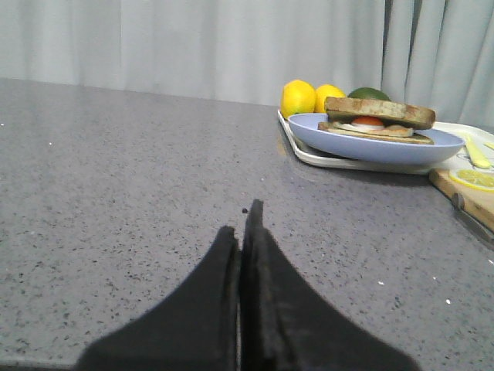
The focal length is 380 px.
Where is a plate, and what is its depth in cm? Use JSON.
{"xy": [352, 147], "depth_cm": 42.5}
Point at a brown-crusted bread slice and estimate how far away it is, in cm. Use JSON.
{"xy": [343, 110], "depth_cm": 49.4}
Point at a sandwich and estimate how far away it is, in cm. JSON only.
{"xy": [373, 119], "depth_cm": 49.8}
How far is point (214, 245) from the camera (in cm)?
10.9
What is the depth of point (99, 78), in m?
0.758
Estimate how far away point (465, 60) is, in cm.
76.1
